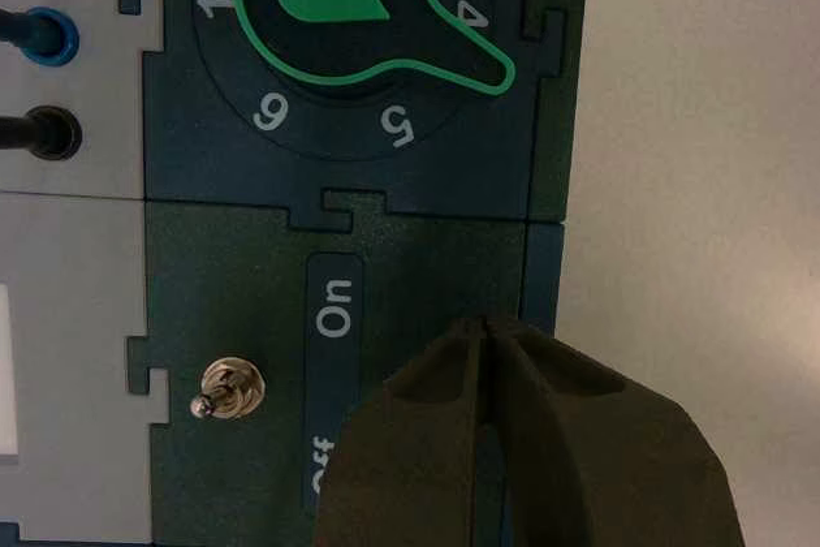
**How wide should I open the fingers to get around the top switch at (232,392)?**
around 17 mm

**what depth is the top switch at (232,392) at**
around 148 mm

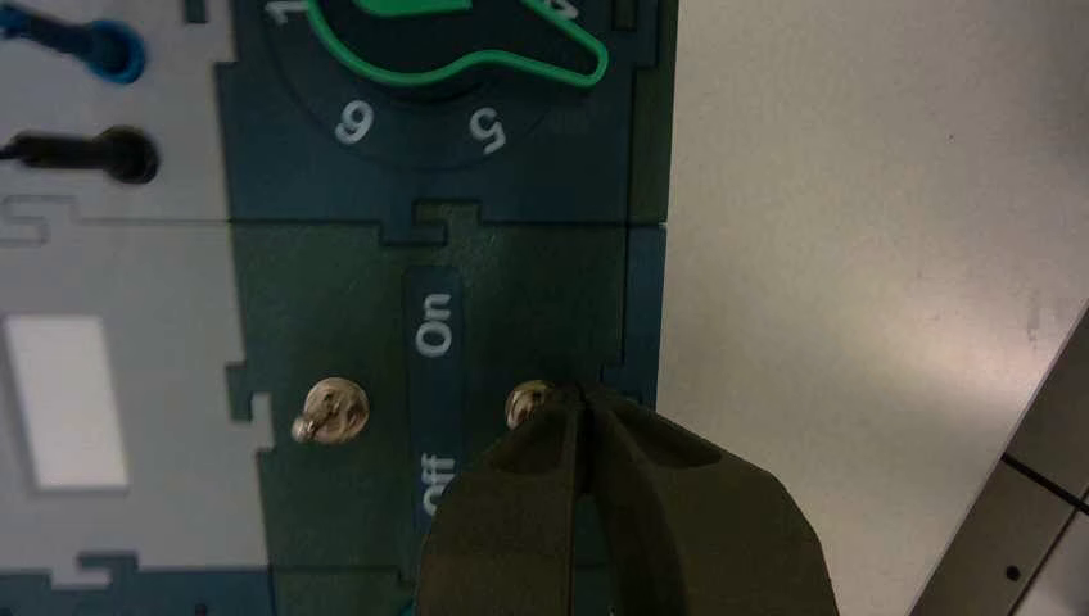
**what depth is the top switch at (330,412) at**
around 145 mm

